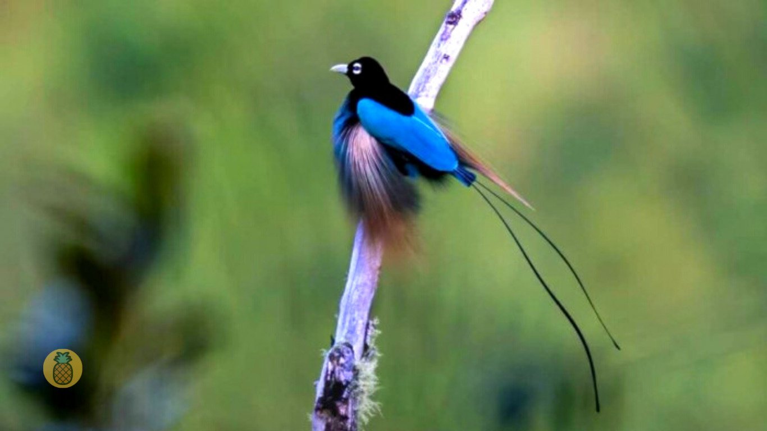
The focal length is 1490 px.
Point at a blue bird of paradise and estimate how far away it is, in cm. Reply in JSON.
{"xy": [404, 158], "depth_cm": 187.0}
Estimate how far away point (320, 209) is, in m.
2.463
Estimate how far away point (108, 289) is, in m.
1.179
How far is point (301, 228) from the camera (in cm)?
245.1
